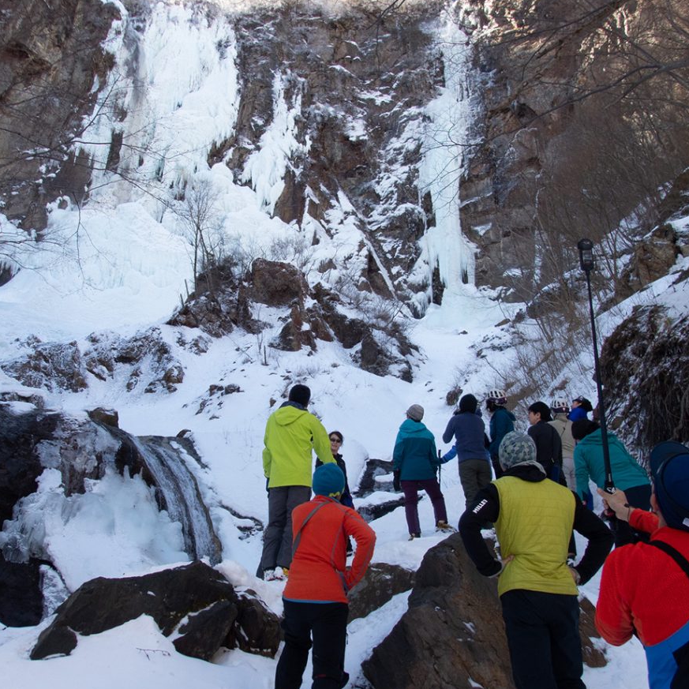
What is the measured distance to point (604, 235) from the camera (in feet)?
48.0

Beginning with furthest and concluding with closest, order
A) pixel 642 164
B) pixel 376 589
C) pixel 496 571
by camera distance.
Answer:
pixel 642 164 → pixel 376 589 → pixel 496 571

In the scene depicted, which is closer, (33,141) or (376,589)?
(376,589)

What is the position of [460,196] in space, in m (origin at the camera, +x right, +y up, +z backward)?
(6.63, 8.43, -34.57)

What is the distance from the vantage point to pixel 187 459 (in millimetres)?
10598

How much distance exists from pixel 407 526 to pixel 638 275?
319 inches

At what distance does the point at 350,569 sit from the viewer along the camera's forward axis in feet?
10.3

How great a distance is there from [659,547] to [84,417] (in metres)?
7.67

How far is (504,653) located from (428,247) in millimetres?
31756

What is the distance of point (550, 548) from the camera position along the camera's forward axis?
257 centimetres

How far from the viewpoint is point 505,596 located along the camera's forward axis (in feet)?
8.48

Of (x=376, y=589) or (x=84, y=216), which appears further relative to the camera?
(x=84, y=216)

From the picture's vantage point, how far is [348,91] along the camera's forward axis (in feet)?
128

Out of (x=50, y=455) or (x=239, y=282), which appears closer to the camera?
(x=50, y=455)

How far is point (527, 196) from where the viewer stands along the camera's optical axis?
62.9 feet

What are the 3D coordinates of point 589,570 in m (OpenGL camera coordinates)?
(1.09, -1.01, -2.69)

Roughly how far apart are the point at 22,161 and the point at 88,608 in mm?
4490

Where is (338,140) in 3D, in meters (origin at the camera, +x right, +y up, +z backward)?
(-0.33, 12.56, -37.28)

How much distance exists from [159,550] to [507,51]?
6615 millimetres

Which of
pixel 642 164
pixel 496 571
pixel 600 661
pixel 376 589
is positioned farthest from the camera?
pixel 642 164

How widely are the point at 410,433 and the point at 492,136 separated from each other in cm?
271

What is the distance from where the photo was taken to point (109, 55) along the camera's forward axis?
32705mm

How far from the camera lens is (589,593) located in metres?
4.34
